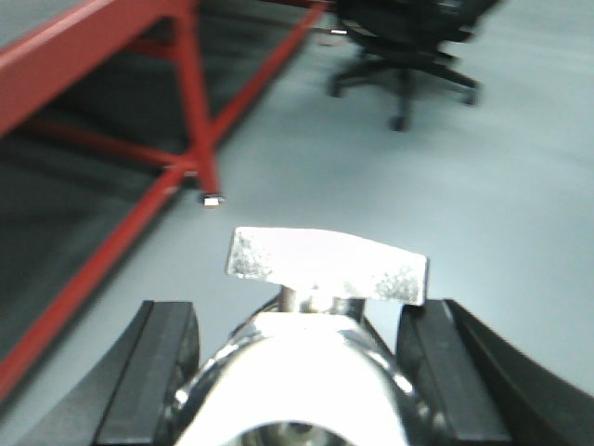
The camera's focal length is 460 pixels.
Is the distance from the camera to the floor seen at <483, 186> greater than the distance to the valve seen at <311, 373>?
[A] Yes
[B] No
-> [A] Yes
